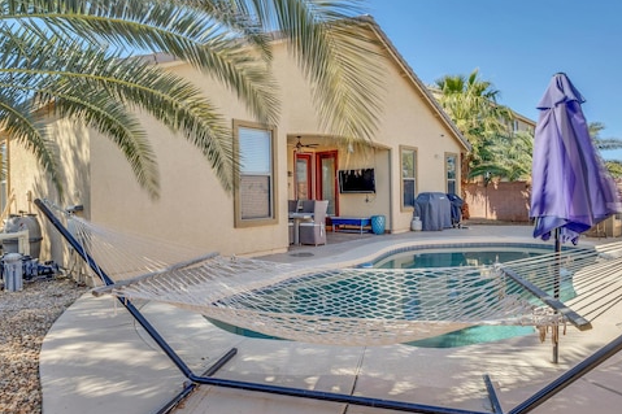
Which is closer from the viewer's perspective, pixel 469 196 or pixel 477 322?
pixel 477 322

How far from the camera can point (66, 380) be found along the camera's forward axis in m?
2.89

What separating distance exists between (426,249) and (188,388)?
7.38m

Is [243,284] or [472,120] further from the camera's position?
[472,120]

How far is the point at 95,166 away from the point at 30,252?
2405 millimetres

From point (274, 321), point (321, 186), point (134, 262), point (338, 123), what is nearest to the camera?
point (274, 321)

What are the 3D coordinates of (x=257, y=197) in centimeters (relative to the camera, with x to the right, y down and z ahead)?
(-99, -17, 794)

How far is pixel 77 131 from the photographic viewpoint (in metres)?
5.89

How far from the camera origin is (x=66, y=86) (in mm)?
4432

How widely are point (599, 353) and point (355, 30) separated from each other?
204 cm

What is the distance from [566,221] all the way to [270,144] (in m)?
5.66

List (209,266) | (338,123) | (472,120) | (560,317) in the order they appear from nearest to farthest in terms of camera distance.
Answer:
(560,317) < (338,123) < (209,266) < (472,120)

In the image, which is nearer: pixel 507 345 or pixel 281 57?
pixel 507 345

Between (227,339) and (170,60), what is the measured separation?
4.42m

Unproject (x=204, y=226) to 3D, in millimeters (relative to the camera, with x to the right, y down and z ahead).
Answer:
(-1731, 313, 6930)

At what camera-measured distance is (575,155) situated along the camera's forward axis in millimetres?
3158

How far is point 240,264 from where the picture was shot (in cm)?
365

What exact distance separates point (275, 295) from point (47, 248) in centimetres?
523

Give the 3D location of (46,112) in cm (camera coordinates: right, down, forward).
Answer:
(-386, -138, 610)

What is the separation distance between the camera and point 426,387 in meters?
2.81

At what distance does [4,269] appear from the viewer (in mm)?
5695

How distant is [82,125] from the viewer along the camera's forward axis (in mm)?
5765

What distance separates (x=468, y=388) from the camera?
281 cm
